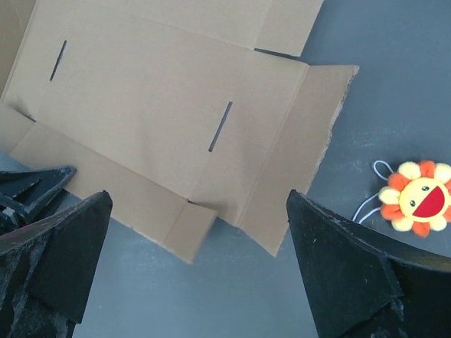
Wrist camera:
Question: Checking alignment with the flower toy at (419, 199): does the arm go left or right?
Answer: Right.

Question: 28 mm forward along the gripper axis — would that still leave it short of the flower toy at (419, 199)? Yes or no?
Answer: Yes.

